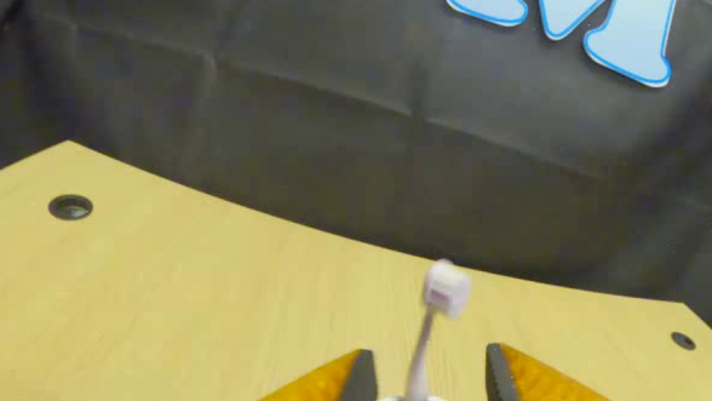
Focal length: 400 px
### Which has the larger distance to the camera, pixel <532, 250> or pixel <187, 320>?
Pixel <532, 250>

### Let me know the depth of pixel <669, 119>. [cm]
~46.7 cm

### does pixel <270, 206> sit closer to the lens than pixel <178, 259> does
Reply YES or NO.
NO

